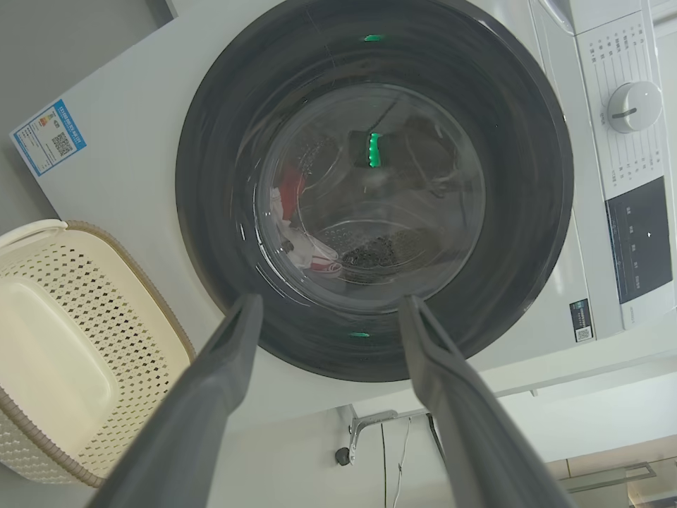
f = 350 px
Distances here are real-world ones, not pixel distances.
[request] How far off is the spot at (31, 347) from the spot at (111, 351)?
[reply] It's about 9.0cm.
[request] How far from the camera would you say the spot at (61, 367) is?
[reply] Close to 44.2cm.
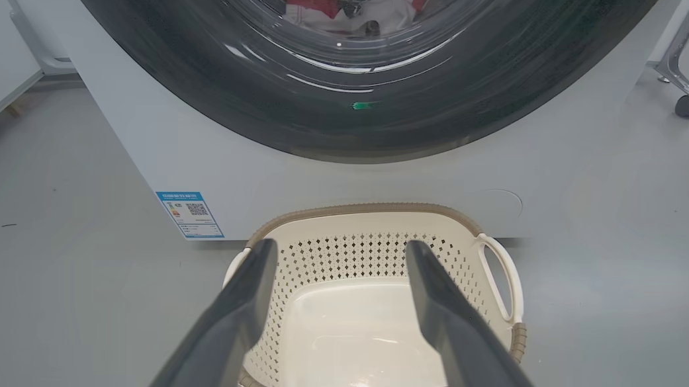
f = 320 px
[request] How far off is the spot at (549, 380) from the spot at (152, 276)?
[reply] It's about 53.9cm.
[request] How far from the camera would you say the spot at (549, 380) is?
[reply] Close to 37.1cm.
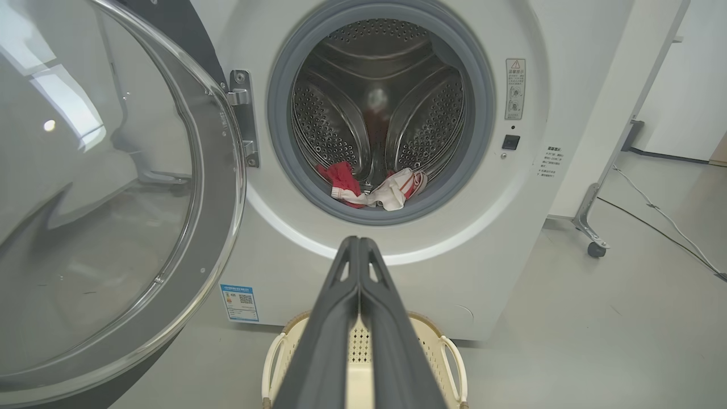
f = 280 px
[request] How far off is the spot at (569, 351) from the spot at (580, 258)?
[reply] It's about 46.2cm.
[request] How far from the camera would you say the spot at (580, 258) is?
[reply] Close to 95.0cm.
